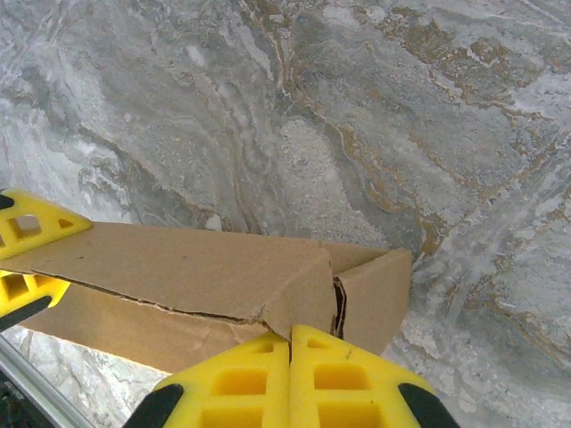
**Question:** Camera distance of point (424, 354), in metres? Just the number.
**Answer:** 0.259

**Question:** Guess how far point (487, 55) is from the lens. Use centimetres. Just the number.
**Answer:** 24.7

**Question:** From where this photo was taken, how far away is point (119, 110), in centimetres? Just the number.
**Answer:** 41.4

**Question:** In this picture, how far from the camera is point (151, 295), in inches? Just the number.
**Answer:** 3.8

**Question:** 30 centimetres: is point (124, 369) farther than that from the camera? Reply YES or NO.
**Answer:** YES

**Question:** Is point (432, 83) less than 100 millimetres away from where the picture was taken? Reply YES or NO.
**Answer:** NO

